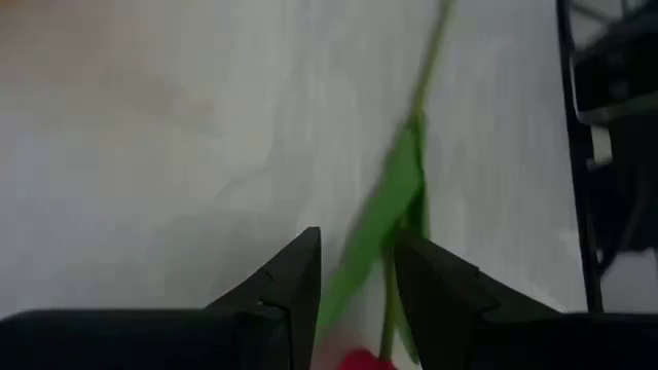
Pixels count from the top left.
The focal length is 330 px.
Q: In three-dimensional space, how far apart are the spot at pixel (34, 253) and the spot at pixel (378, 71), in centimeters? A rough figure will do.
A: 15 centimeters.
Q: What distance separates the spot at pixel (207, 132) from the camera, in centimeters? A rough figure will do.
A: 13 centimeters.
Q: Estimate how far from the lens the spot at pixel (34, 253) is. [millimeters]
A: 106 millimeters.
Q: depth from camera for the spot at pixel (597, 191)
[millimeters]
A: 191 millimeters.
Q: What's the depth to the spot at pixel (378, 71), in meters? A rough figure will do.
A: 0.16 meters.
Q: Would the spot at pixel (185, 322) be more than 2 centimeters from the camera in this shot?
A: Yes.
